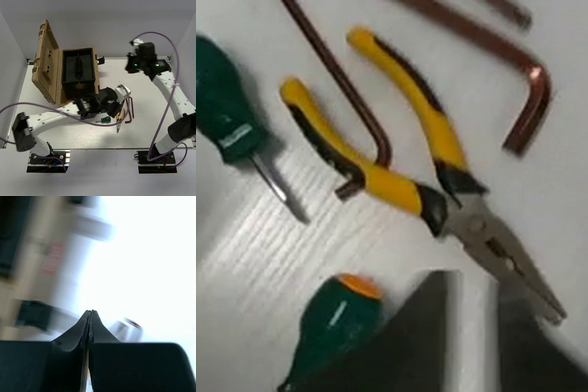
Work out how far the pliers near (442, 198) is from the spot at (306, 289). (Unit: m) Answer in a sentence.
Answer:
The 3D distance between the pliers near (442, 198) and the spot at (306, 289) comes to 0.076m.
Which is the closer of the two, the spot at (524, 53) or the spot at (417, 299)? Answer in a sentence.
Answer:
Looking at the spot at (524, 53) and the spot at (417, 299), what sits nearer the lens is the spot at (417, 299).
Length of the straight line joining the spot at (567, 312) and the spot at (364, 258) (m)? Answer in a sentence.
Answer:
The straight-line distance between the spot at (567, 312) and the spot at (364, 258) is 0.099m.
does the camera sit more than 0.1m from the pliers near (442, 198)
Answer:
Yes
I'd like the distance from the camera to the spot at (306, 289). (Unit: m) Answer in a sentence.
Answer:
In this image, the depth of the spot at (306, 289) is roughly 0.363m.
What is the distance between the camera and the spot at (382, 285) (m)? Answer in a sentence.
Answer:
From where the picture was taken, the spot at (382, 285) is about 0.360m away.
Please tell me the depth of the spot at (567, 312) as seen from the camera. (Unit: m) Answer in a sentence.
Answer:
The camera is separated from the spot at (567, 312) by 0.354m.
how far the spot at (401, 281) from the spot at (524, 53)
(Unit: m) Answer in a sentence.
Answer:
The estimated distance from the spot at (524, 53) to the spot at (401, 281) is 0.123m.
